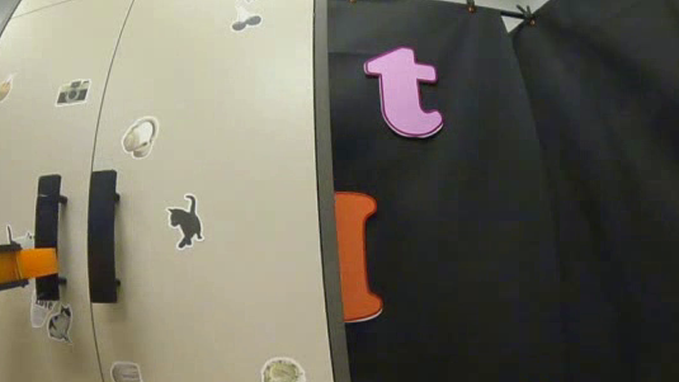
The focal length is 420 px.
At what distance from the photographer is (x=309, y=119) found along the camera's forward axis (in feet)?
1.449

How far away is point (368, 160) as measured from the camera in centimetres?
95.6

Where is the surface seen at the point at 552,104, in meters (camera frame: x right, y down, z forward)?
(0.569, -0.277, 0.967)

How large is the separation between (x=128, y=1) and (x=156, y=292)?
45.3 centimetres

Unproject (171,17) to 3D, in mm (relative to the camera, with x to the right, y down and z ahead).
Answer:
(-227, -265, 463)

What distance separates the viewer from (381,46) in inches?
41.53

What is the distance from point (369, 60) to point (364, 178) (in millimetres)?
371

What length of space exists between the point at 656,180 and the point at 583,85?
36.4cm

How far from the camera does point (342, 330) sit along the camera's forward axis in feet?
1.270

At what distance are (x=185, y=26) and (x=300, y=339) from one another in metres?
0.450

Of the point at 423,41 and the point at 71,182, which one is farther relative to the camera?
the point at 423,41

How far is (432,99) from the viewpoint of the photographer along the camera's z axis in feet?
3.344

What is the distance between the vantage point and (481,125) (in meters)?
1.000

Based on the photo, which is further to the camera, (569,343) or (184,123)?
(569,343)

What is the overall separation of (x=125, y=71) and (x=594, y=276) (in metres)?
1.021

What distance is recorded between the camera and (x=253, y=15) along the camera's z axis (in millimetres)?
473

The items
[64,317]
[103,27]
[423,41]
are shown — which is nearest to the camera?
[64,317]

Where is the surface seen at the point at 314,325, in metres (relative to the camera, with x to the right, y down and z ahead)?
(-0.028, 0.153, 0.387)

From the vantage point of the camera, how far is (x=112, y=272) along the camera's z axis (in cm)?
34.0

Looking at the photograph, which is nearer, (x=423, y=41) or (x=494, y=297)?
(x=494, y=297)

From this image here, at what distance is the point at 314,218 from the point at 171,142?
185 millimetres

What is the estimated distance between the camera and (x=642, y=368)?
23.86 inches

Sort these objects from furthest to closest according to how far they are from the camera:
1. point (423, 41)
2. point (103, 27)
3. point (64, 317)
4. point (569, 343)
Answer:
point (423, 41)
point (569, 343)
point (103, 27)
point (64, 317)
